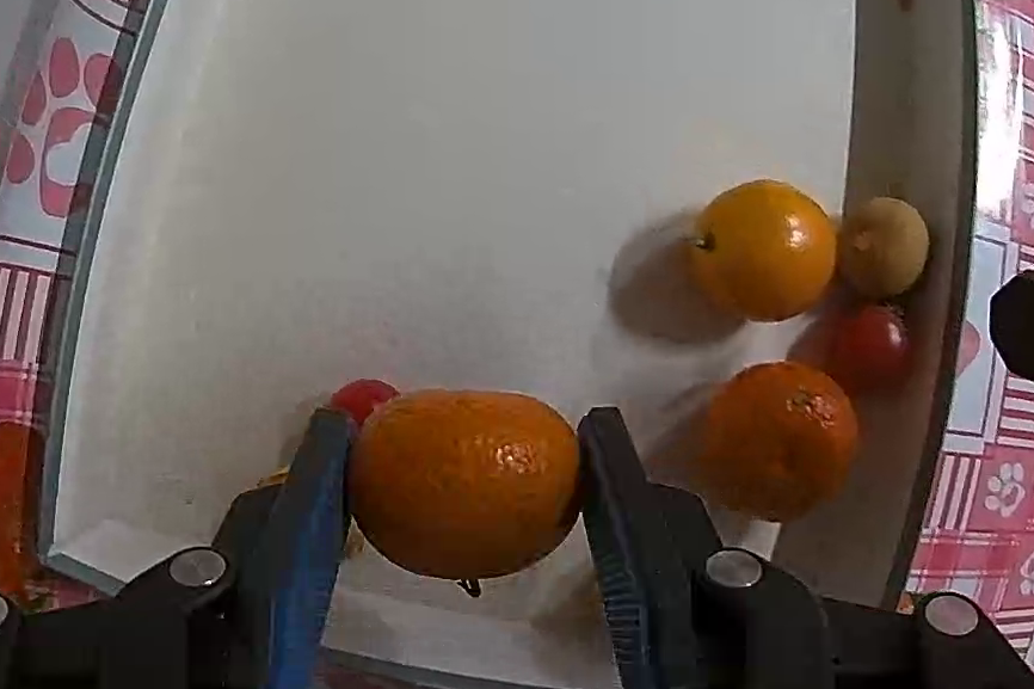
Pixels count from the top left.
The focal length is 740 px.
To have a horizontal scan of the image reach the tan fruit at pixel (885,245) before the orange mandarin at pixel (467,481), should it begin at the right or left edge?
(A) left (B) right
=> B
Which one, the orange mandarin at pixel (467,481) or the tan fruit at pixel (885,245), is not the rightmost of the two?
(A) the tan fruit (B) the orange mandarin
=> B
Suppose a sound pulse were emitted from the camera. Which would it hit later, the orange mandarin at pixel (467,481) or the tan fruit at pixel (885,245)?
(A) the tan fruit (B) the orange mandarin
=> A
